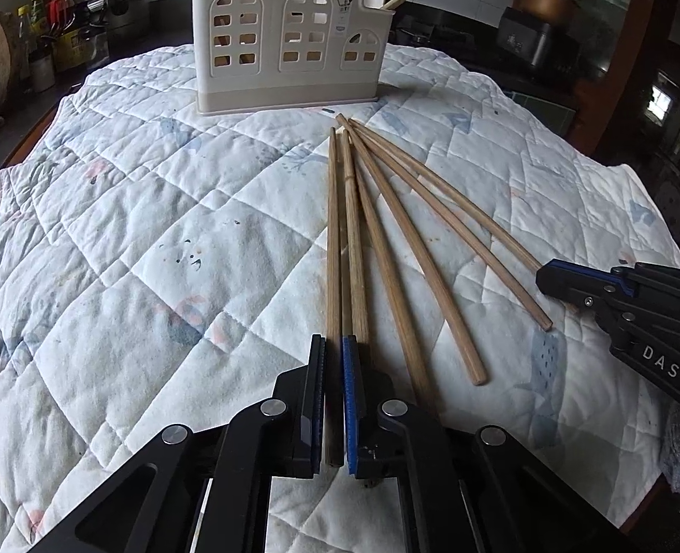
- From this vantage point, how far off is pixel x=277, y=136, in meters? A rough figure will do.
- 0.23 meters
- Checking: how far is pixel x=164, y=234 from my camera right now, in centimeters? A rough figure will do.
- 16 centimeters
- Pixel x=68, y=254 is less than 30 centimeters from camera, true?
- yes
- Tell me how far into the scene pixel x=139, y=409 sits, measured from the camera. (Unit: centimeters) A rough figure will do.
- 10 centimeters
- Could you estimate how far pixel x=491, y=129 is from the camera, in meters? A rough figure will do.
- 0.32 meters
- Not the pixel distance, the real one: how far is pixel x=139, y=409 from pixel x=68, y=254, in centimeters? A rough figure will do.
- 11 centimeters
